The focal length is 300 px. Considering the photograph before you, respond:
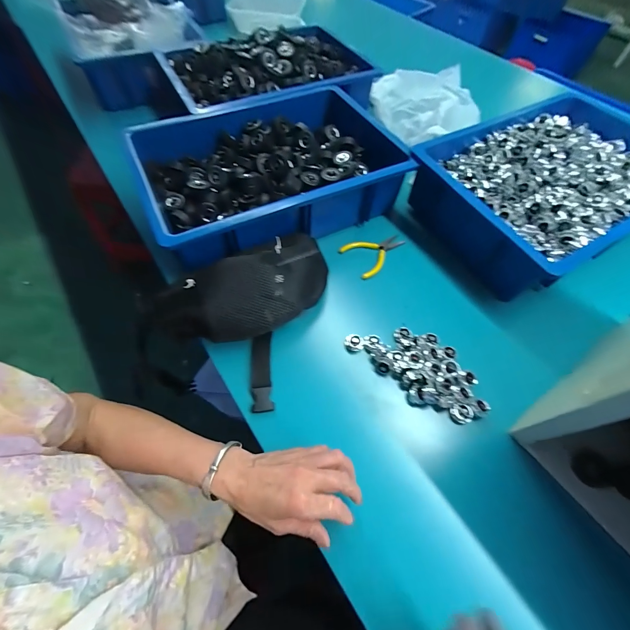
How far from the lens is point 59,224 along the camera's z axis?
1.557m

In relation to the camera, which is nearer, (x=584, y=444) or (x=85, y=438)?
(x=85, y=438)

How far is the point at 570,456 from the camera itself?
1.195ft

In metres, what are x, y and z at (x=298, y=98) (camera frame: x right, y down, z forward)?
(-0.034, -0.450, 0.624)

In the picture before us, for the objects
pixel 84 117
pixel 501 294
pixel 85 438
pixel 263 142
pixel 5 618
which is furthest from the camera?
pixel 84 117

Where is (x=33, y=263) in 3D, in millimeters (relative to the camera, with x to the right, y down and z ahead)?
(-1439, -262, 1531)

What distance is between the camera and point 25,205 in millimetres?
1479

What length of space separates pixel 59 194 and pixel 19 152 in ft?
0.626

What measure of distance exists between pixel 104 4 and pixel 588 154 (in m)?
1.148

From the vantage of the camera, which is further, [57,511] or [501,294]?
[501,294]

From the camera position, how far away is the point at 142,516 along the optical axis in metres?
0.268

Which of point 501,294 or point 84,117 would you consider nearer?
point 501,294

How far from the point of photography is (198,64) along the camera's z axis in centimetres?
67.3

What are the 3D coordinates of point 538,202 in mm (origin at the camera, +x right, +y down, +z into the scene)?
(382, -192, 513)

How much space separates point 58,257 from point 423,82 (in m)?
2.003

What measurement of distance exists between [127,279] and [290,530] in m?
1.896

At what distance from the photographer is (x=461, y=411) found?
39.8 centimetres

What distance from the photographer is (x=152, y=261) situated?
164.4 centimetres

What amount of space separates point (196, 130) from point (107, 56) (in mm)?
432

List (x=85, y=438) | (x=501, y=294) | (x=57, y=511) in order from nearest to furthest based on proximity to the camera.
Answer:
(x=57, y=511), (x=85, y=438), (x=501, y=294)

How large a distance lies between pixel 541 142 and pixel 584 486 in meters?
0.560

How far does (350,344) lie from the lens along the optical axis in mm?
449

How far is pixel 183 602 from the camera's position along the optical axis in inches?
11.83
